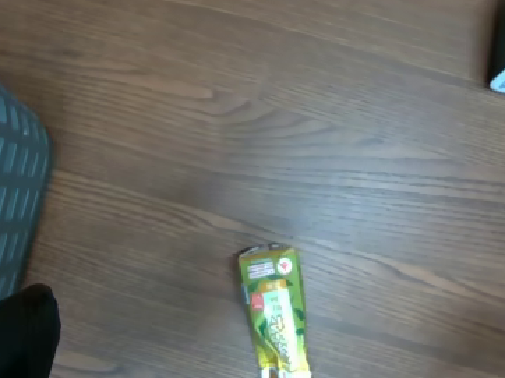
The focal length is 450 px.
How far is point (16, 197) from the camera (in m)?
0.36
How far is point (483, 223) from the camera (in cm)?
47.9
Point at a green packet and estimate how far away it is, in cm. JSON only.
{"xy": [268, 261], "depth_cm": 41.7}
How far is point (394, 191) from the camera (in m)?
0.48
